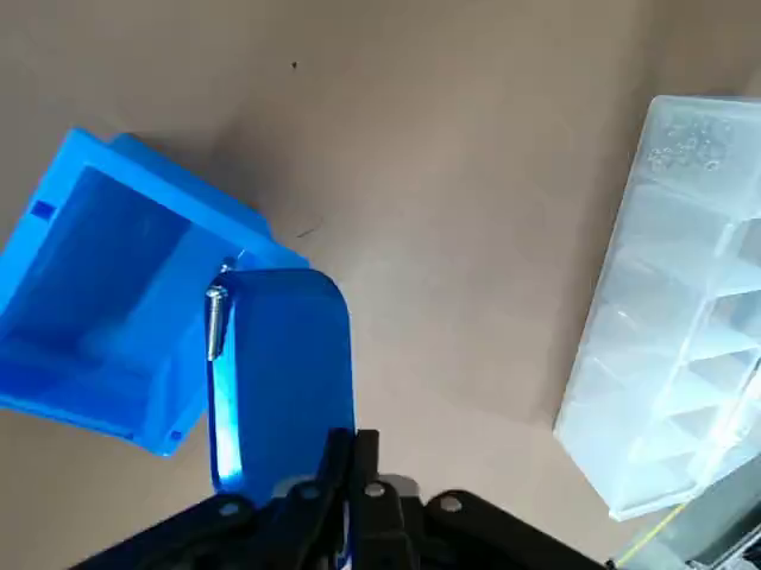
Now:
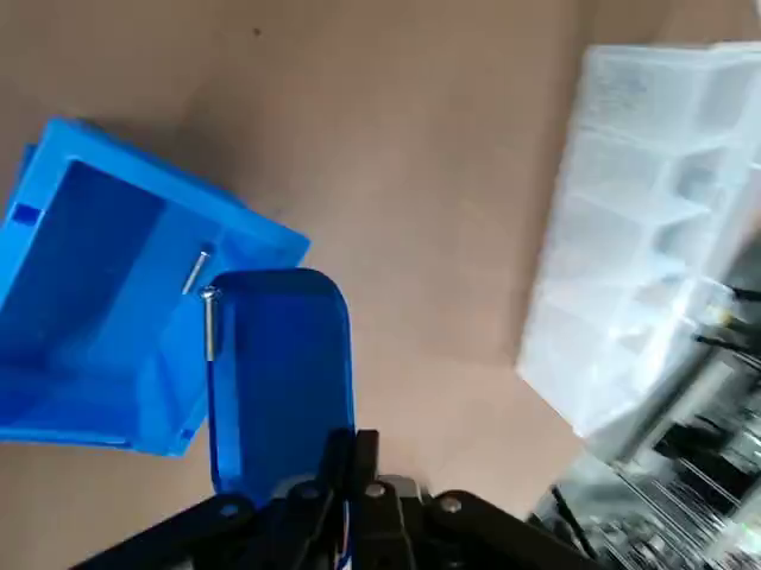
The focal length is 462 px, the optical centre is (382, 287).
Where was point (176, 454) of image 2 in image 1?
[164, 455]
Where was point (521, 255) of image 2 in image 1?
[565, 310]
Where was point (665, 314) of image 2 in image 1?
[734, 394]
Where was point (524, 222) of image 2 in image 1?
[571, 275]
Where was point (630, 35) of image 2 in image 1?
[708, 87]
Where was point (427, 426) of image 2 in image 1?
[447, 477]
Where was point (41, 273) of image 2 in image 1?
[78, 267]
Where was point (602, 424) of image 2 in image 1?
[645, 512]
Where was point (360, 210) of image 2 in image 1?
[388, 243]
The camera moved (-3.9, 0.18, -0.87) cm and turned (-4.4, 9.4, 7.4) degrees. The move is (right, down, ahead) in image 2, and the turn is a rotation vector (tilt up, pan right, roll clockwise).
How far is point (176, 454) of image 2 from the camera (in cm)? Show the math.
Same point in image 1: (164, 455)
Lens distortion: small
Corrected for the turn = (164, 455) rotated by (4.4, -9.4, -7.4) degrees = (95, 462)
Parallax in x = 95 − 176 = -81 px
Pixels from centre = 95 − 382 = -287 px
Depth = (focal length × move right − pixels from centre × move ahead) ÷ parallax = (462 × (-3.9) − (-287) × (-0.87)) ÷ (-81) = (-1801.8 − 249.69) ÷ (-81) = -2051.49 ÷ (-81) = 25.3 cm
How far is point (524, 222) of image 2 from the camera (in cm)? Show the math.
Same point in image 1: (571, 275)
Lens distortion: small
Corrected for the turn = (571, 275) rotated by (4.4, -9.4, -7.4) degrees = (483, 222)
Parallax in x = 483 − 524 = -41 px
Pixels from centre = 483 − 382 = 101 px
Depth = (focal length × move right − pixels from centre × move ahead) ÷ parallax = (462 × (-3.9) − 101 × (-0.87)) ÷ (-41) = (-1801.8 − (-87.87)) ÷ (-41) = -1713.93 ÷ (-41) = 41.8 cm
